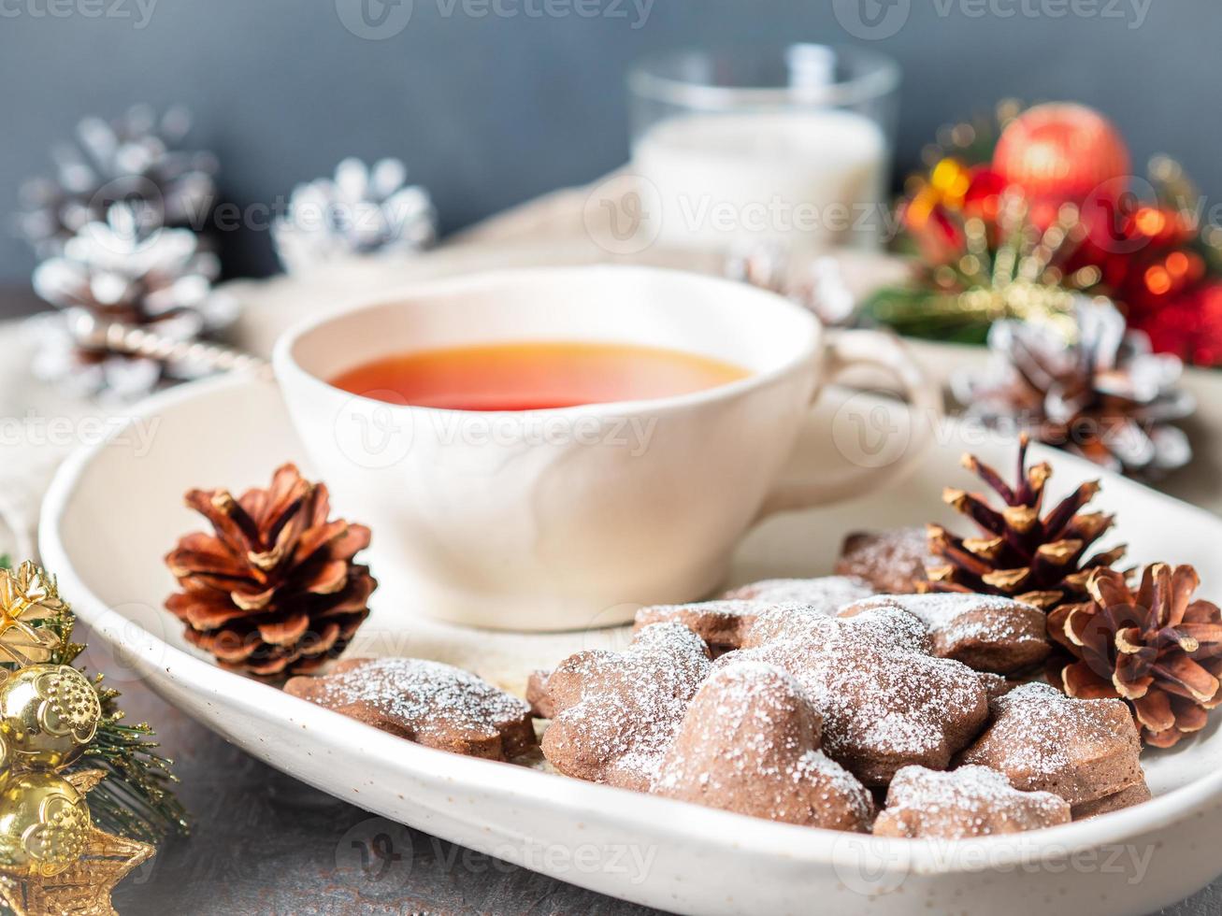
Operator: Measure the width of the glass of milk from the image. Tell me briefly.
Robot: The span of the glass of milk from edge to edge is 8.6 cm.
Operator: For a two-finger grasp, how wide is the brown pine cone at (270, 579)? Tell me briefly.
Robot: The brown pine cone at (270, 579) is roughly 4.0 cm across.
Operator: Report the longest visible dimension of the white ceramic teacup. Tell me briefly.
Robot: The estimated length of the white ceramic teacup is 12.6 cm.
